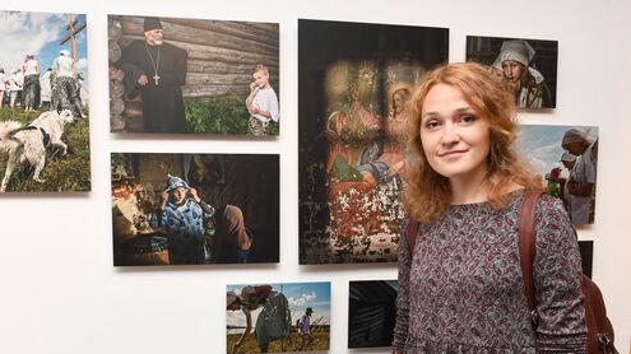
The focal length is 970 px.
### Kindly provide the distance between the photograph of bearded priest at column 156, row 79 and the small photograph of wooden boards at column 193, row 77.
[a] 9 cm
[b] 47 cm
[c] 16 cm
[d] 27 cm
a

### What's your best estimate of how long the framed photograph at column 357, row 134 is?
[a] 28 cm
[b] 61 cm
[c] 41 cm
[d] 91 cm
b

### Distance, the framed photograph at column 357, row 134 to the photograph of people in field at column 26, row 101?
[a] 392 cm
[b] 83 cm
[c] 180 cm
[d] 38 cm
b

